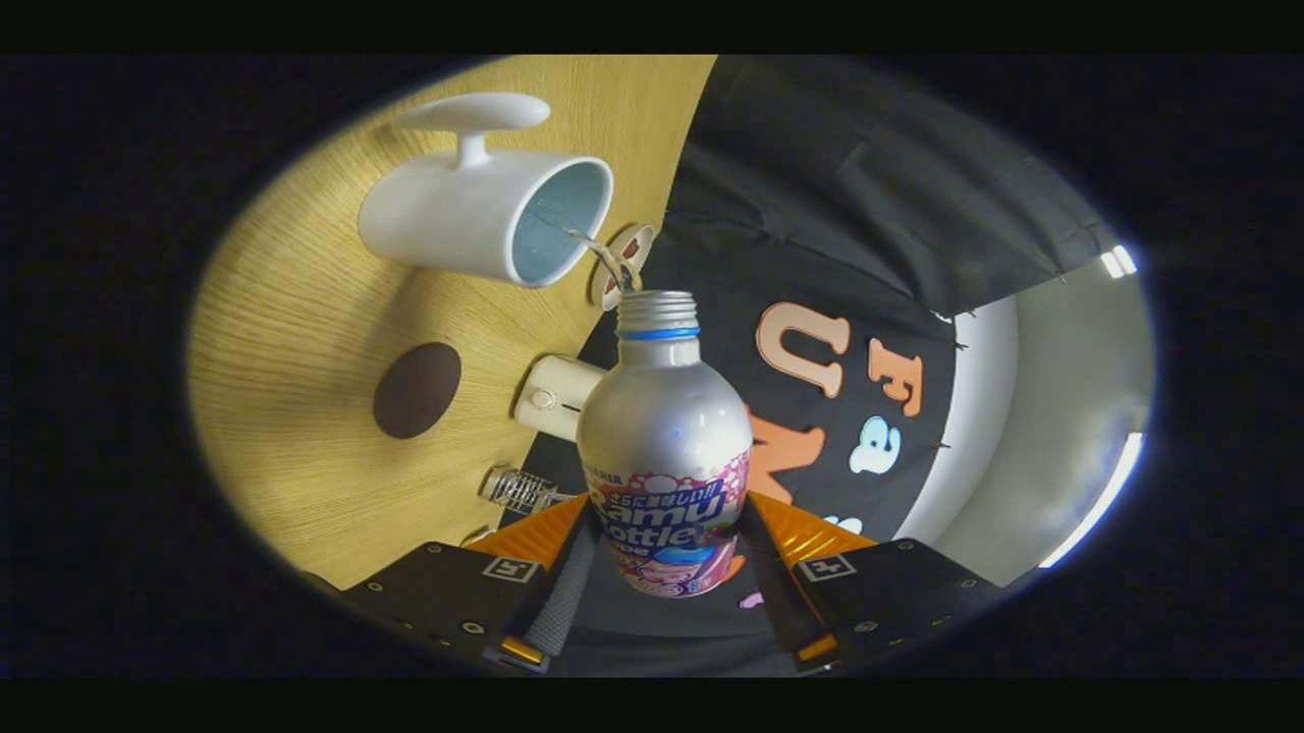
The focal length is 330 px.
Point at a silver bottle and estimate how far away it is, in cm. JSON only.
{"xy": [663, 434], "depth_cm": 9.9}
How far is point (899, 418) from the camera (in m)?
0.803
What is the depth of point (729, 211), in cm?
83.6
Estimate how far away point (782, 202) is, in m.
0.779
